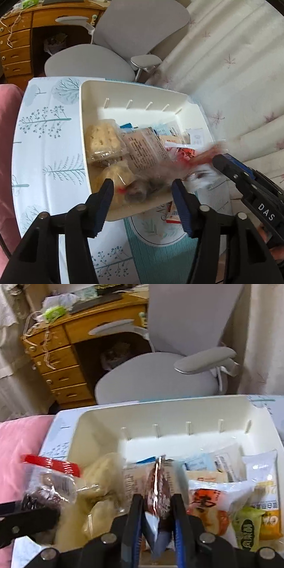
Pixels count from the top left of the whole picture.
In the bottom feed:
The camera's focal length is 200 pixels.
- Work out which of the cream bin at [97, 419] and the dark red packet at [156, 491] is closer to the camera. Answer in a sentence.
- It looks like the dark red packet is nearer.
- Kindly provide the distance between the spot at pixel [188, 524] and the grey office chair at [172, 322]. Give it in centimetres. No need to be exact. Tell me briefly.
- About 86 centimeters.
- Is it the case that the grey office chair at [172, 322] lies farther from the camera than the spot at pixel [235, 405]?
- yes
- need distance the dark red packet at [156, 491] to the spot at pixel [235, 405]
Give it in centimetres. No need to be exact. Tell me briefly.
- Somewhere around 26 centimeters.
